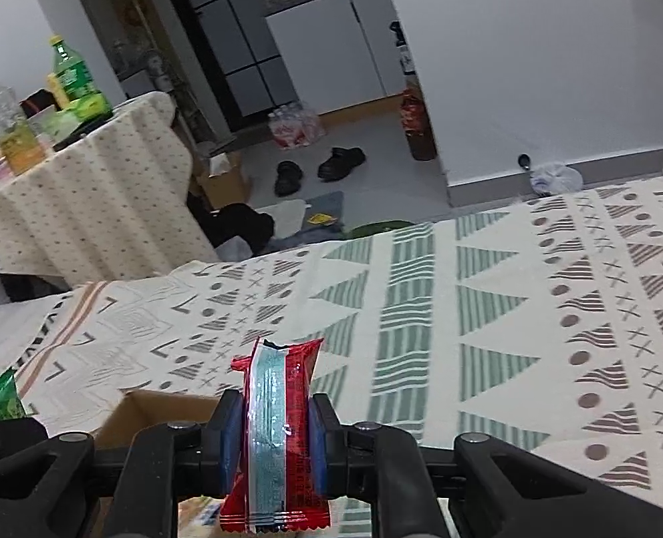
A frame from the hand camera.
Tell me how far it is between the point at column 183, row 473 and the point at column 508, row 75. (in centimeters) 150.8 cm.
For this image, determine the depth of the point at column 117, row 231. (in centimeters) 98.0 cm.
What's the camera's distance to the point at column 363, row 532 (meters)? 0.315 m.
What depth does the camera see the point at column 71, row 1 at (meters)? 1.562 m.
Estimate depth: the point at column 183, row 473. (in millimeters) 86 mm.
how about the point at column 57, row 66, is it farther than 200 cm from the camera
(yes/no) No.
